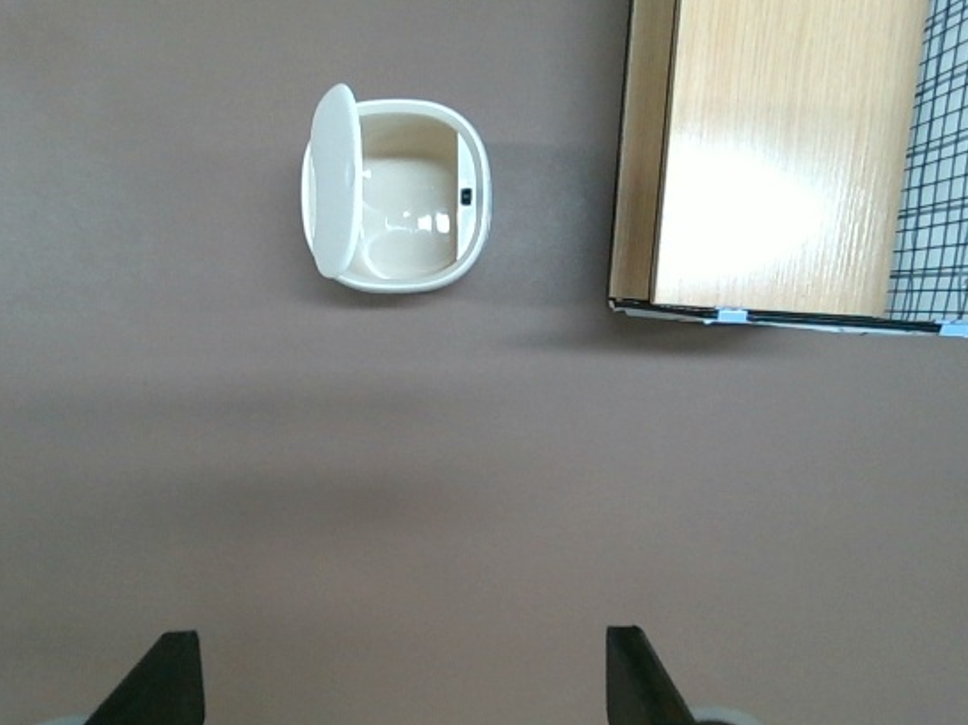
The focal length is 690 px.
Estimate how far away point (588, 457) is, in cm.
63.5
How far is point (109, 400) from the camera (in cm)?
63.8
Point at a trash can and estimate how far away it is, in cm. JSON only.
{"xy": [398, 198], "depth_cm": 60.0}
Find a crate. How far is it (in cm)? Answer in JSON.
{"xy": [791, 139], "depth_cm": 43.6}
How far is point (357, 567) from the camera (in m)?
0.66
